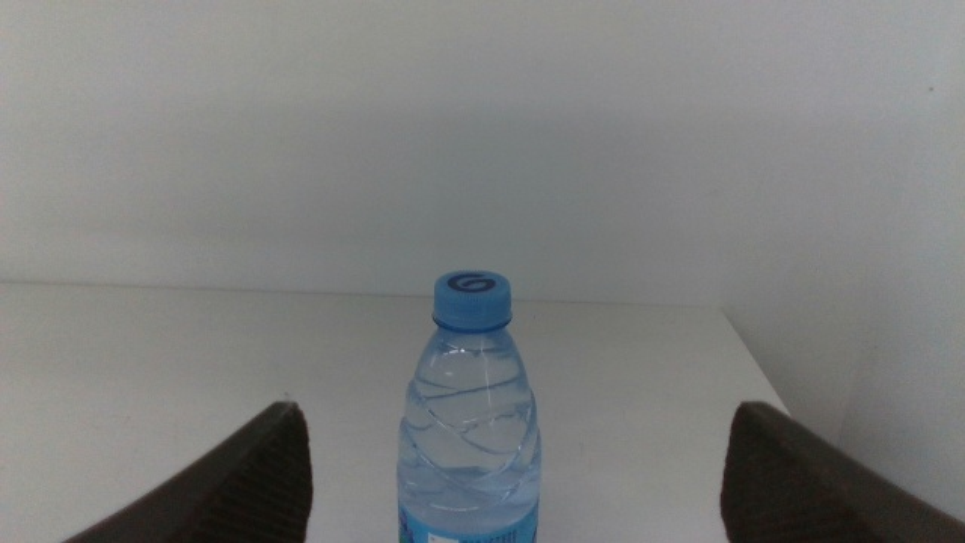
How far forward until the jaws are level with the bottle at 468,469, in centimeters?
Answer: 12.7 centimeters
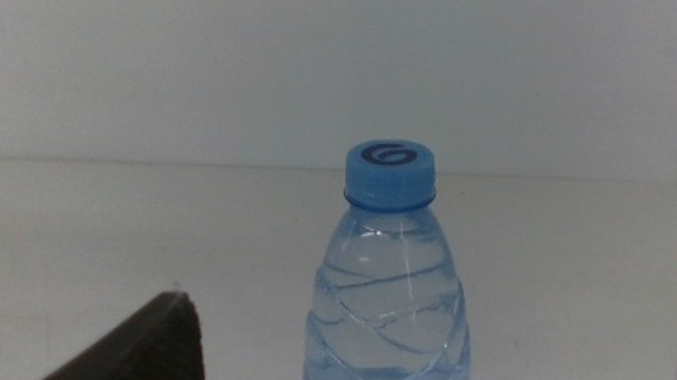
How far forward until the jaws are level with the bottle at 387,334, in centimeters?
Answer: 12.8 centimeters
